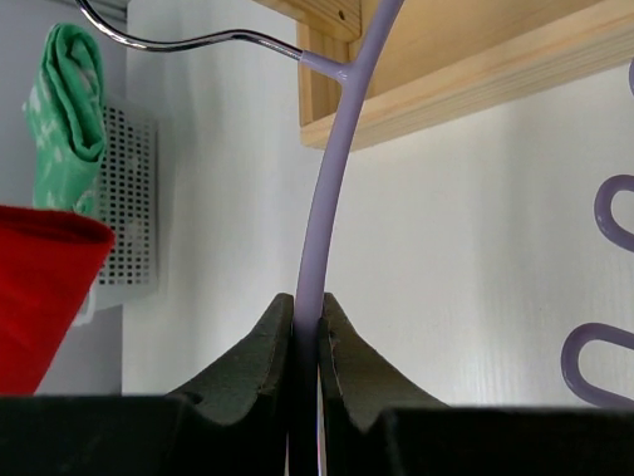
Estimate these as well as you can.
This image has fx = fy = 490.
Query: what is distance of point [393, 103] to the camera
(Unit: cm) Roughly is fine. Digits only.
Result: 33
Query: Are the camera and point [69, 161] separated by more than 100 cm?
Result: no
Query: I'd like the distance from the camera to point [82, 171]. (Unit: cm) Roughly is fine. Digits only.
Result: 57
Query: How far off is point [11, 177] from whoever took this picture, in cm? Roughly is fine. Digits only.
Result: 82
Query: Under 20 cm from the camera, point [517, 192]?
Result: no
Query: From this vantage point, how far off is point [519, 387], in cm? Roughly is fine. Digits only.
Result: 31
